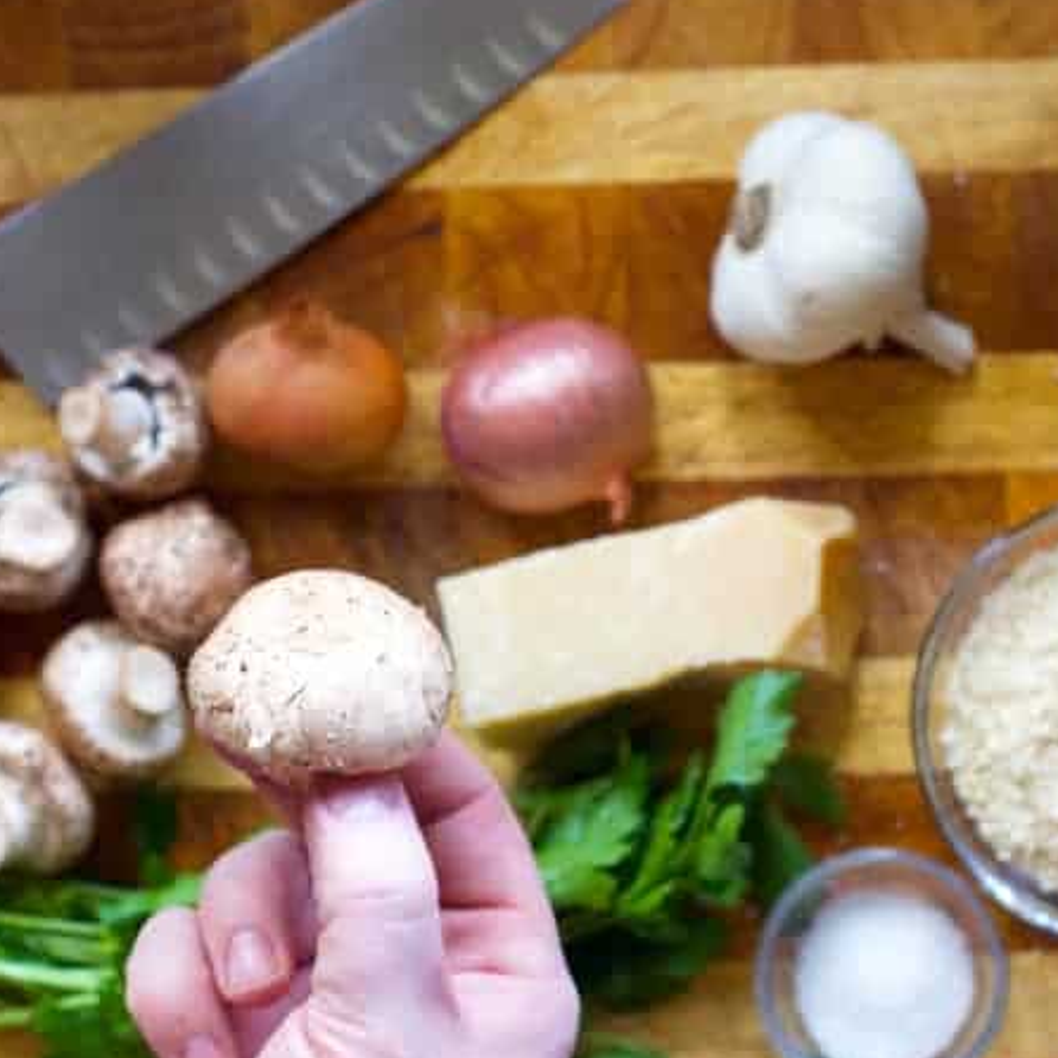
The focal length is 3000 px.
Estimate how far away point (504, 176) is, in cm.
70.9
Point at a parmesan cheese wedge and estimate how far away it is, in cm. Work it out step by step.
Position in the image: (653, 613)
Edge pixels: (459, 660), (857, 565)
Apparent size = sqrt((857 - 459)^2 + (660 - 565)^2) = 409 px
Real size: about 9.3 cm
Depth = focal length * real size / apparent size = 3000 * 9.3 / 409 = 68.2 cm
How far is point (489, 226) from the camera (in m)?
0.711
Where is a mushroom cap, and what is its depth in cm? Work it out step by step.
Position in the image: (321, 679)
Edge pixels: (188, 686), (449, 670)
Apparent size = sqrt((449 - 188)^2 + (686 - 670)^2) = 261 px
Real size: about 4.7 cm
Depth = focal length * real size / apparent size = 3000 * 4.7 / 261 = 54.0 cm
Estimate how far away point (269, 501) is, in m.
0.714
